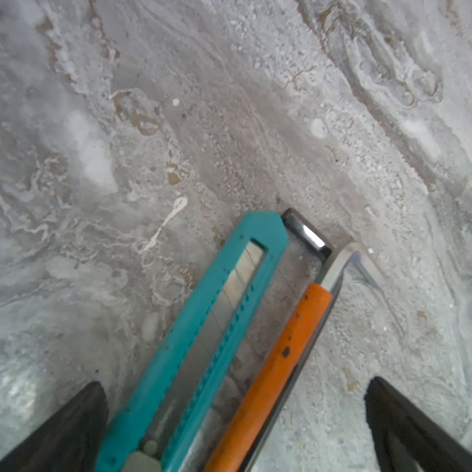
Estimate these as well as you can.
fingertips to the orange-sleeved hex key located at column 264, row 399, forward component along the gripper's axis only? 11mm
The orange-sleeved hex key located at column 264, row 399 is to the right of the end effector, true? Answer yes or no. yes
